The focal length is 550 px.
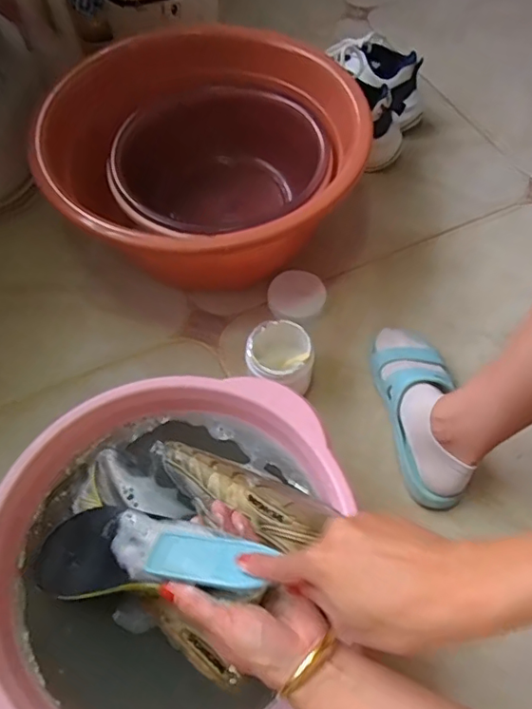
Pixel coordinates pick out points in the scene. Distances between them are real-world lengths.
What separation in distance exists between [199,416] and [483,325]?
0.429m

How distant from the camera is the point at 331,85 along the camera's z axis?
2.660ft

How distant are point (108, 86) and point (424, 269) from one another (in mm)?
574

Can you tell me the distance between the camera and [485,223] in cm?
88.9

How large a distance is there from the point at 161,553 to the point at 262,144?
0.687 meters

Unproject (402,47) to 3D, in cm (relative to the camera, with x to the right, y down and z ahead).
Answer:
(28.8, -64.9, 115.3)

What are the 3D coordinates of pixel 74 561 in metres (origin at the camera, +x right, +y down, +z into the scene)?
(-0.177, 0.191, 0.505)

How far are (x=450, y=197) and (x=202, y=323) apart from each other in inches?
18.55

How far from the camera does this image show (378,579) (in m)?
0.315

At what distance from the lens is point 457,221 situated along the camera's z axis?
89.2cm

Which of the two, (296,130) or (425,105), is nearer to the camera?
(296,130)

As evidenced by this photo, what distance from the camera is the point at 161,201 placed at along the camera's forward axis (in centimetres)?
95.2

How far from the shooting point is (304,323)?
778 mm

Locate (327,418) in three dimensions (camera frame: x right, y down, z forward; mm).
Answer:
(79, 83, 704)

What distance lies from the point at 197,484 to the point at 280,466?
0.095m

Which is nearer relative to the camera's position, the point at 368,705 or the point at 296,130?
the point at 368,705

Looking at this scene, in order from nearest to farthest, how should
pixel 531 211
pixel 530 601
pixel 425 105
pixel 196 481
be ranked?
1. pixel 530 601
2. pixel 196 481
3. pixel 531 211
4. pixel 425 105

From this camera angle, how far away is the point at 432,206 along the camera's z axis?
0.900m

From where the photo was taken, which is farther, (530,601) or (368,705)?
(368,705)

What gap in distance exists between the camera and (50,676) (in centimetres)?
48.4

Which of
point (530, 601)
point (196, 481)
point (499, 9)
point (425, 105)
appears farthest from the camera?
point (499, 9)

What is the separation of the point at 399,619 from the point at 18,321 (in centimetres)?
72.6

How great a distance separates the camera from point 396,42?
45.90 inches
